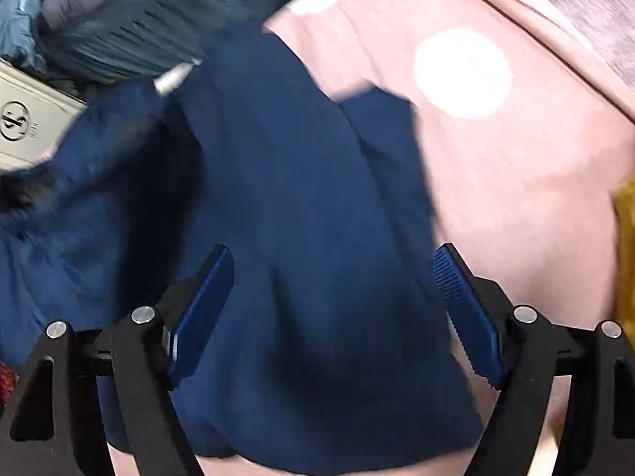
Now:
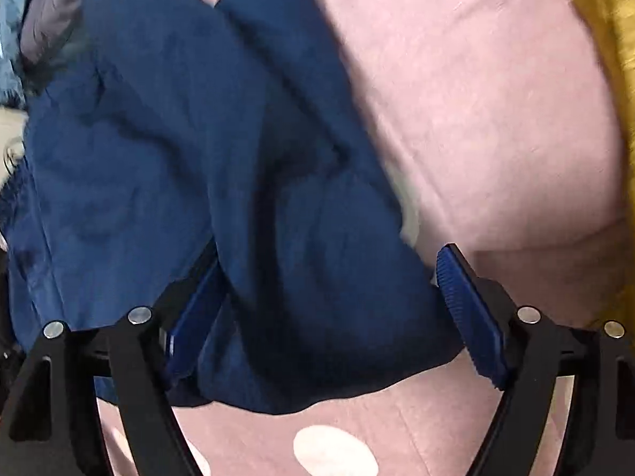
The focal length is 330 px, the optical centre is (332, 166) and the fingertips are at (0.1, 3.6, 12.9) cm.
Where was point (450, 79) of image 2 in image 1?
[506, 237]
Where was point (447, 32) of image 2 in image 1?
[514, 195]
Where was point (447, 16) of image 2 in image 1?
[518, 180]
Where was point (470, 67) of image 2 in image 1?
[525, 232]
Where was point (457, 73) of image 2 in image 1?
[514, 233]
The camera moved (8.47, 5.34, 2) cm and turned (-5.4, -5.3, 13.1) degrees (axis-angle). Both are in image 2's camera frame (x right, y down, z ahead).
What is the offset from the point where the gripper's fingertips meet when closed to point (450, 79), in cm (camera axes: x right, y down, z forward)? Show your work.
In image 1: (506, 237)
Lens distortion: too large to triangulate
Depth by eye ~ 18.2 cm
Right of the camera ~ 7.0 cm
Down from the camera ~ -5.2 cm
Offset = (right, down, depth) - fingertips = (7.0, -5.2, 18.2) - (0.1, 3.6, 12.9) = (6.9, -8.8, 5.3) cm
If I closed now, would that point be between the fingertips? no
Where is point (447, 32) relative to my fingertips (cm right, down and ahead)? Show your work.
In image 1: (514, 195)
Lens distortion: too large to triangulate
Depth by eye ~ 18.3 cm
Right of the camera ~ 7.1 cm
Down from the camera ~ -8.3 cm
Offset = (right, down, depth) - fingertips = (7.1, -8.3, 18.3) - (0.1, 3.6, 12.9) = (7.0, -11.9, 5.4) cm
If I closed now, would that point be between the fingertips? no
